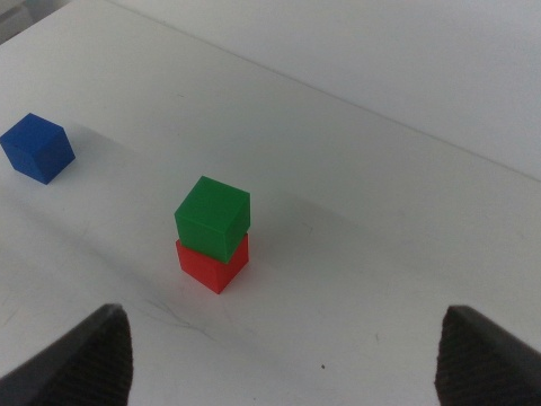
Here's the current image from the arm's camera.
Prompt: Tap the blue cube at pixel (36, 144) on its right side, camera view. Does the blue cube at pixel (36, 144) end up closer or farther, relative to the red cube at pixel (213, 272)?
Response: farther

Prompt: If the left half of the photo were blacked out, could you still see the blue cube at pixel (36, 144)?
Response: no

